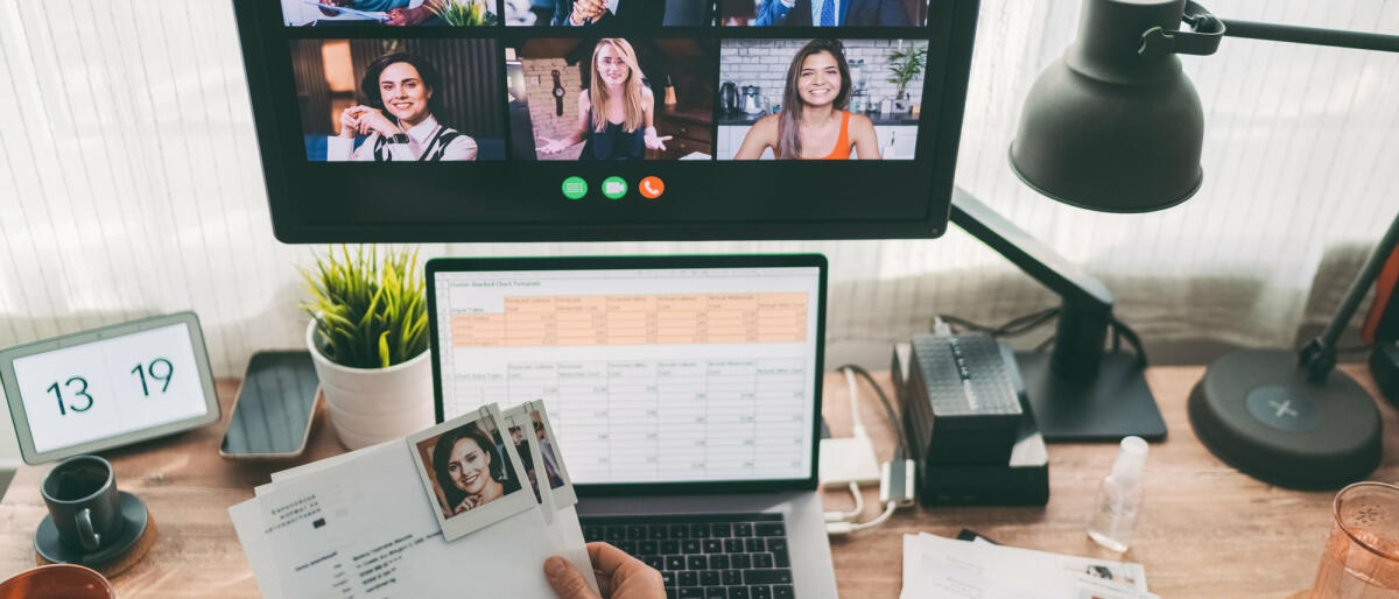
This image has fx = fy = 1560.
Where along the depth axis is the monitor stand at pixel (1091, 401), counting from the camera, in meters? ~1.535 m
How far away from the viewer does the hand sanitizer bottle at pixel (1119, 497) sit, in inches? ~54.1 in
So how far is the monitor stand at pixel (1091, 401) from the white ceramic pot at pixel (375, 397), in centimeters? ~69.0 cm
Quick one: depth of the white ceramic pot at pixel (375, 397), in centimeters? ~141.1 cm
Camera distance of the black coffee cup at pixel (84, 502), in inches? ~51.3 in
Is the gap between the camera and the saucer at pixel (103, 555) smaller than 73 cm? No
